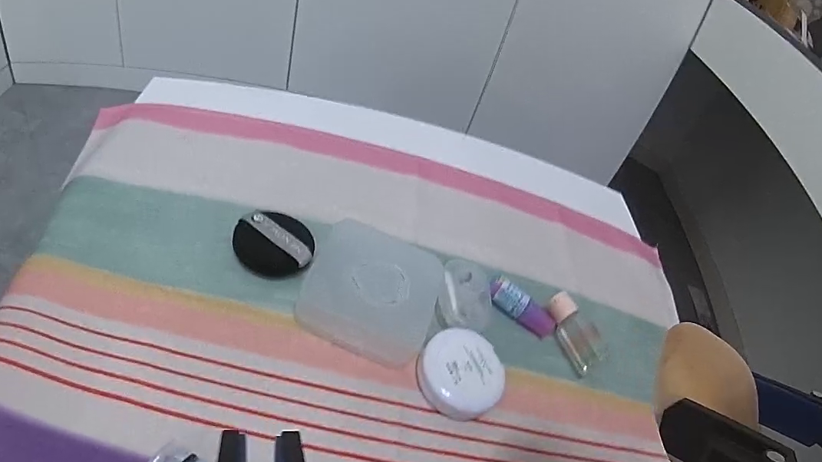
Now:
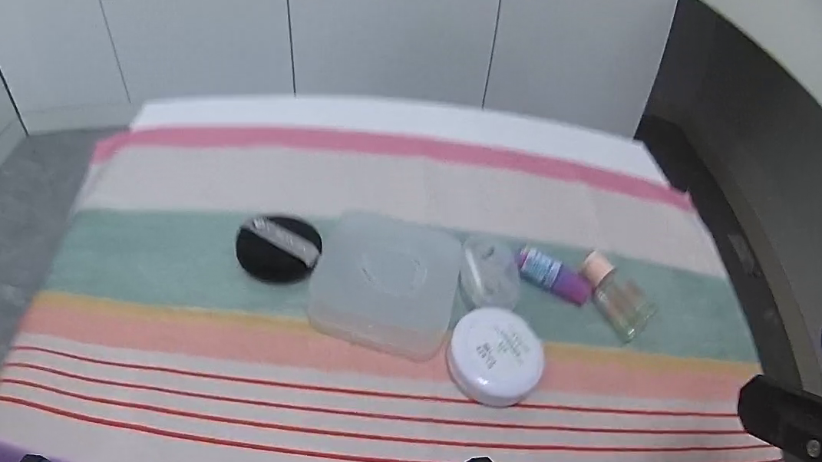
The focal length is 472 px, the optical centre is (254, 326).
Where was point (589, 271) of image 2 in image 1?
[555, 308]
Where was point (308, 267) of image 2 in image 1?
[301, 267]
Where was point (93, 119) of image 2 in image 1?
[83, 78]
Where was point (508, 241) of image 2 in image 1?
[485, 269]
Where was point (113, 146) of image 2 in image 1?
[117, 116]
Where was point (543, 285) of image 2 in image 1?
[511, 314]
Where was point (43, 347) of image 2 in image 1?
[33, 309]
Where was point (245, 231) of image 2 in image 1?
[243, 223]
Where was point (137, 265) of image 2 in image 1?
[134, 240]
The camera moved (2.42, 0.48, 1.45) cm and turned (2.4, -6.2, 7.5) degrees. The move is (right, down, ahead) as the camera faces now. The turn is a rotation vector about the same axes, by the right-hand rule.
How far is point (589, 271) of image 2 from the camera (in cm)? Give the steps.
Match in image 1: (555, 308)
Lens distortion: too large to triangulate
Depth ≈ 25.3 cm
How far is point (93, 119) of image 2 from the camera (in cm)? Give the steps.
Match in image 1: (83, 78)
Lens distortion: too large to triangulate
Depth ≈ 126.6 cm
